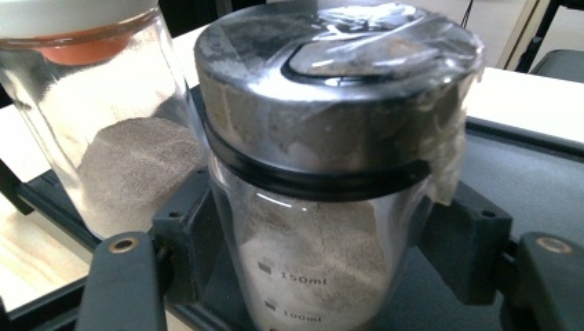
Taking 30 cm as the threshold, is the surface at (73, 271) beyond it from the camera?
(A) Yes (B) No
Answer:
(B) No
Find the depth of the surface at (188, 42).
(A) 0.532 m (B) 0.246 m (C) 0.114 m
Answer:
(A) 0.532 m
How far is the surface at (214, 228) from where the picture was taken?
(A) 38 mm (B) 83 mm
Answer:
(B) 83 mm
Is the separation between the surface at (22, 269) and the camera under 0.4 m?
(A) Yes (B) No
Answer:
(A) Yes
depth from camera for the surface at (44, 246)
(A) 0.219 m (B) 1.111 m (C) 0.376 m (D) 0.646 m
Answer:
(A) 0.219 m
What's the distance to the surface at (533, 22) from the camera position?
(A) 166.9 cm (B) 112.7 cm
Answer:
(B) 112.7 cm
